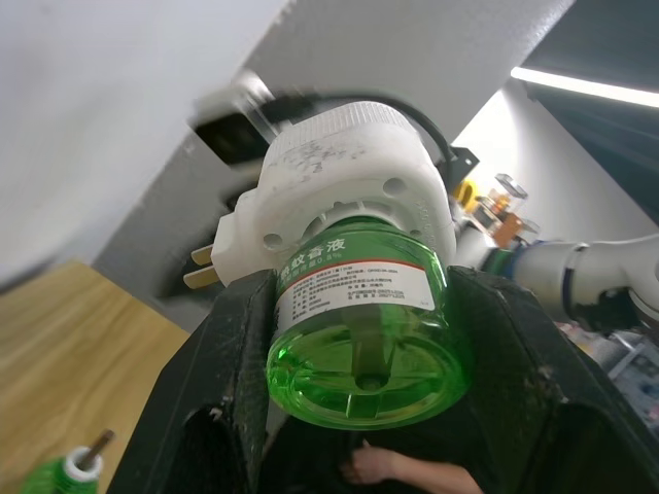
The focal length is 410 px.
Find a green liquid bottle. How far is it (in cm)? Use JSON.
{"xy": [369, 350], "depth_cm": 7.5}
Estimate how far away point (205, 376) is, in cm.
6.2
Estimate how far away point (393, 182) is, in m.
0.10
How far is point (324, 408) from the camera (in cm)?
8.7
